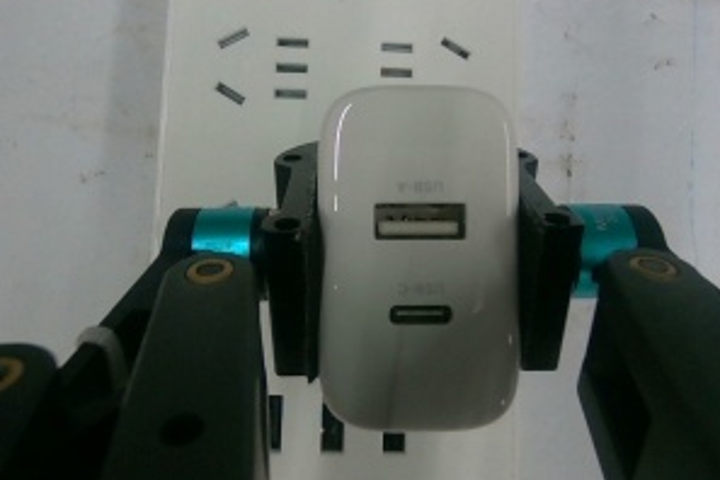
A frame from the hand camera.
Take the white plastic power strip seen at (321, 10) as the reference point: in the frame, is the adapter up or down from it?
down

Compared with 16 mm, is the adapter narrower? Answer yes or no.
No.

